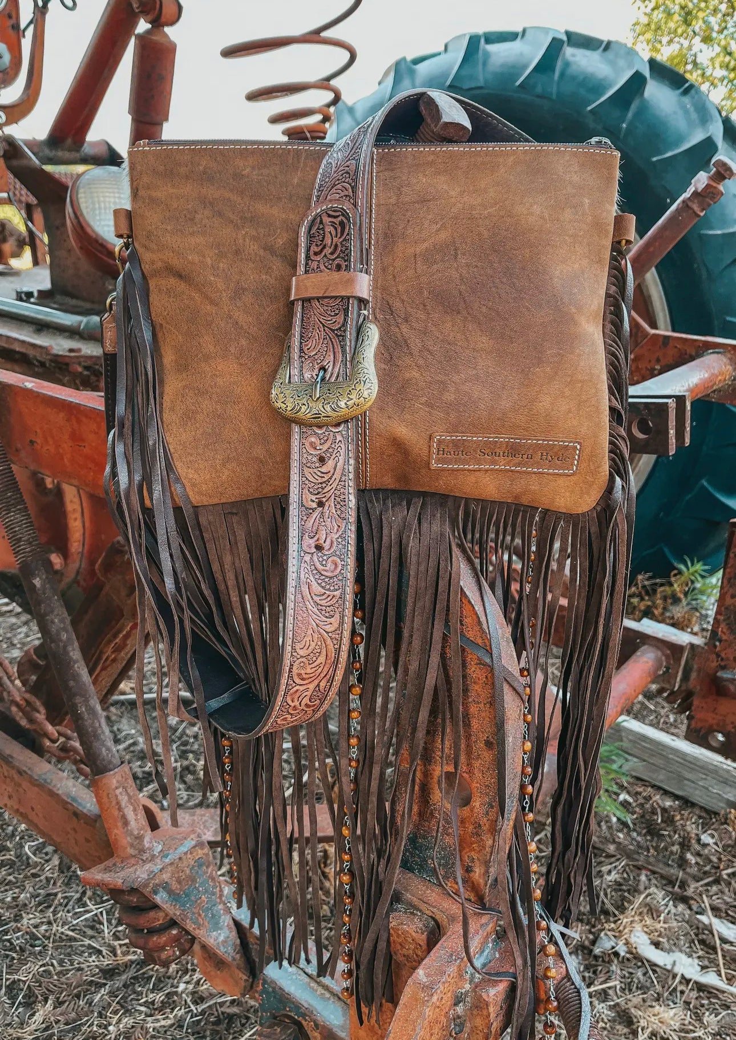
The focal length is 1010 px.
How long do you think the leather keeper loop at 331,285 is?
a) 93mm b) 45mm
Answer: b
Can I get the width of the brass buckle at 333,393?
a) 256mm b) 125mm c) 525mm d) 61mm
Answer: d
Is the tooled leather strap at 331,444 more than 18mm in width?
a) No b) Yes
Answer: b
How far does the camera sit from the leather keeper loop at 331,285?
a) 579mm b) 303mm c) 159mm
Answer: a
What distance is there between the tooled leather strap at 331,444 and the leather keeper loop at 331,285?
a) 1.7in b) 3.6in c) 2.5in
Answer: b
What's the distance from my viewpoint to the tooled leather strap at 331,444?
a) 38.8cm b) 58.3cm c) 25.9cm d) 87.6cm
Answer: b
